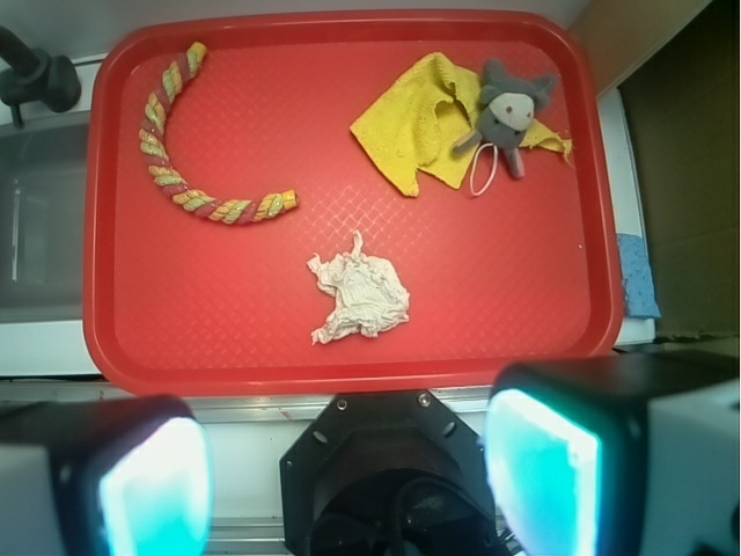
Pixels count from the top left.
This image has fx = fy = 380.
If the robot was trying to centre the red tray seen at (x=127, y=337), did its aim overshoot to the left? no
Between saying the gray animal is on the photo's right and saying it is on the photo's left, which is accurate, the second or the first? the first
